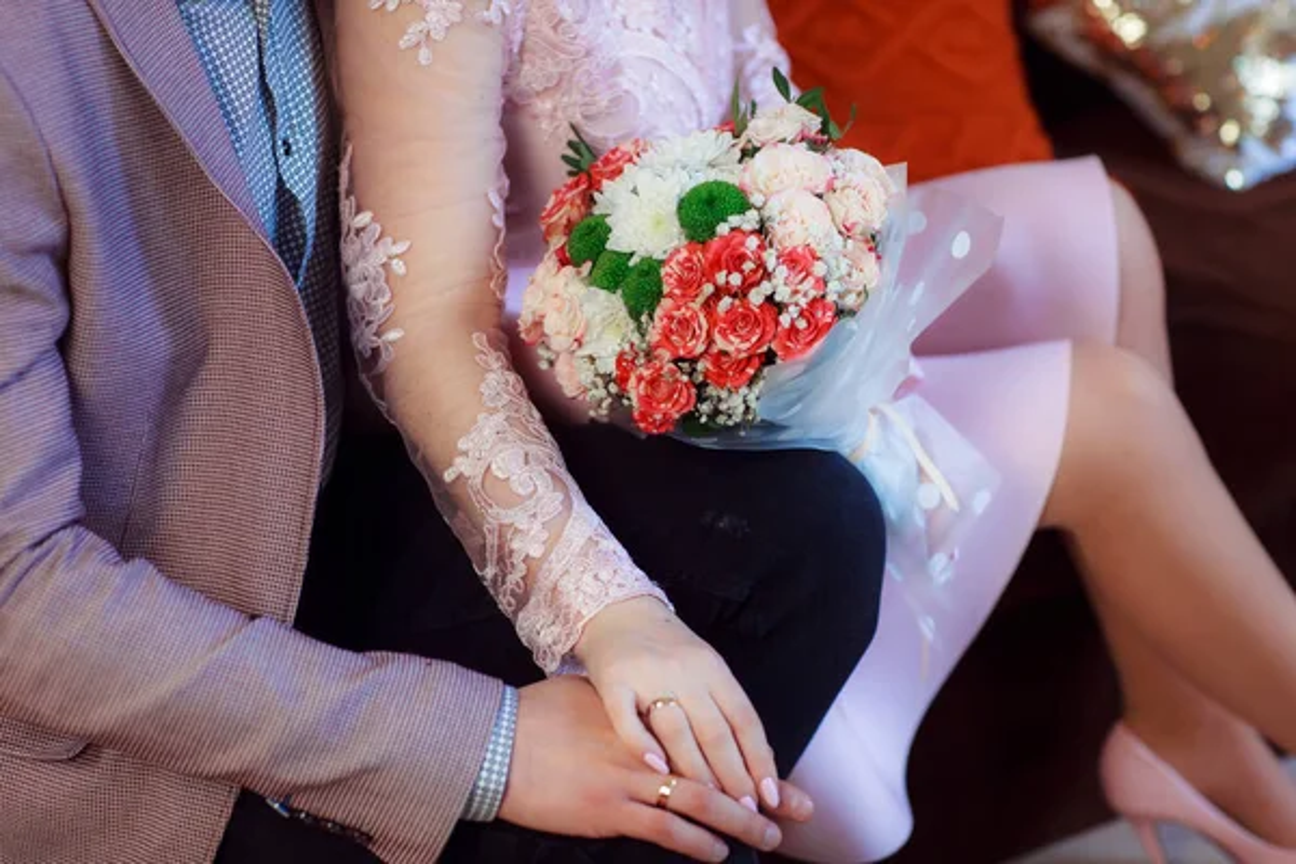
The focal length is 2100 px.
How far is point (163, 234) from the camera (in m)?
1.325
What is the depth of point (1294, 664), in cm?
155.5
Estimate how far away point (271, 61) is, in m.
1.385
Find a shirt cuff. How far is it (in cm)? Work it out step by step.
Position in the image: (495, 763)
Opposite edges: (478, 821), (515, 690)
Size in pixels = √((515 - 478)² + (821 - 690)²) = 136 px
Real size ≈ 8.3 cm
Depth = focal length · real size / size in pixels = 2100 · 8.3 / 136 = 128.2 cm
